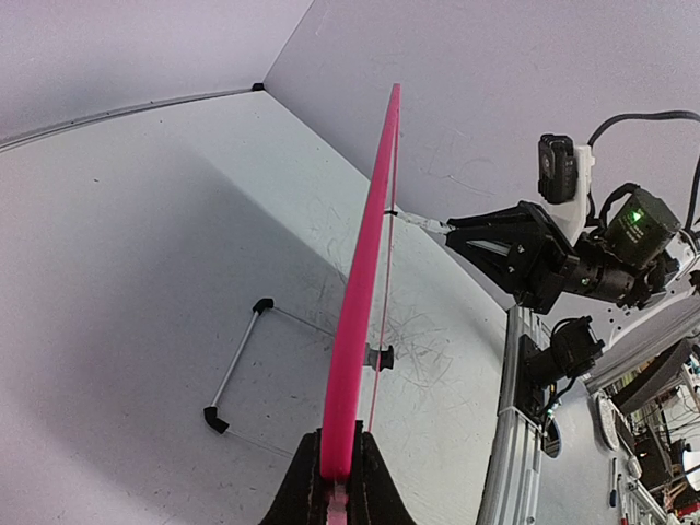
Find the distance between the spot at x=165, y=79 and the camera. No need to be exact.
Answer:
51 centimeters
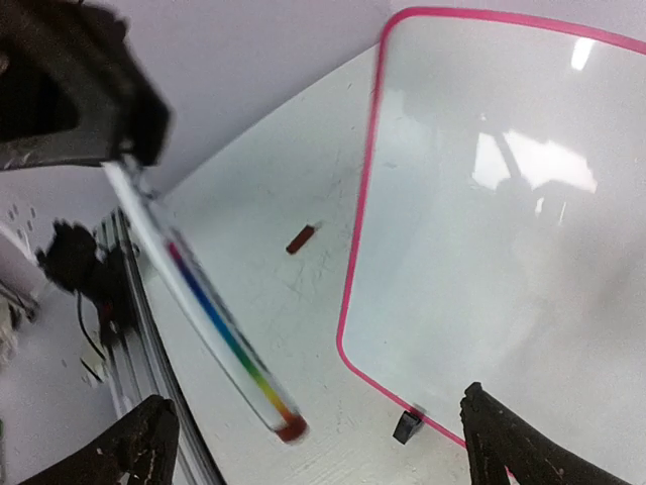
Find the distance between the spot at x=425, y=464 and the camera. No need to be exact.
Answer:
24 centimeters
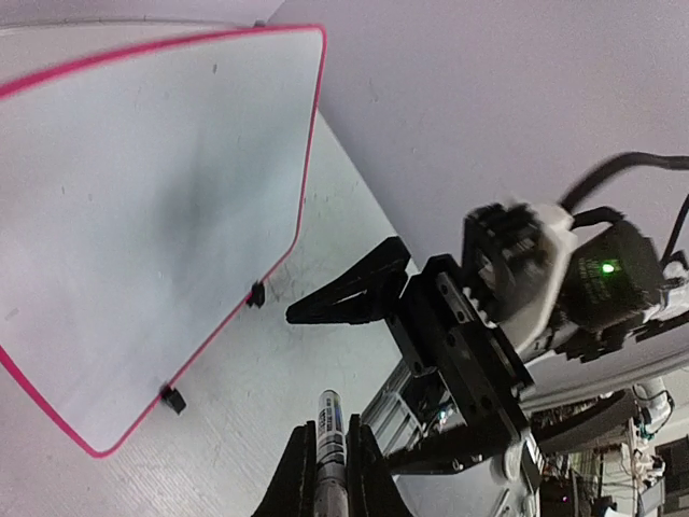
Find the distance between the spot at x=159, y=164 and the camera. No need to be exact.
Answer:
19 centimeters
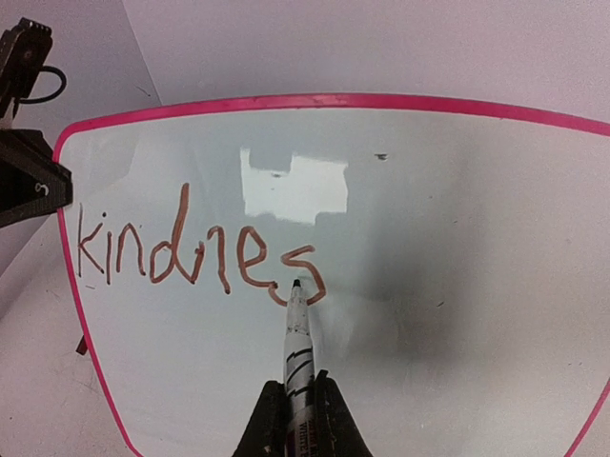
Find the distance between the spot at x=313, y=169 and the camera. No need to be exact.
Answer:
13 centimeters
